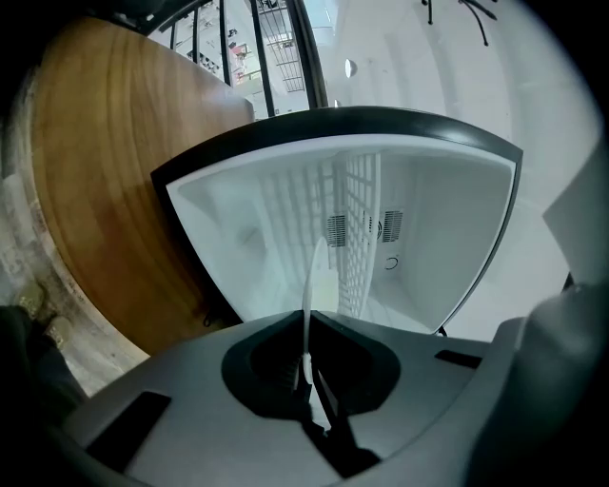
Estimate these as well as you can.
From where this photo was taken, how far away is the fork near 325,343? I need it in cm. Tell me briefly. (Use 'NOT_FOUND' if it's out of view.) NOT_FOUND
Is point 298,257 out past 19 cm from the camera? Yes.
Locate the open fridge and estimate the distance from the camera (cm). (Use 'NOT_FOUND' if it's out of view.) 428,237, 26.9 cm
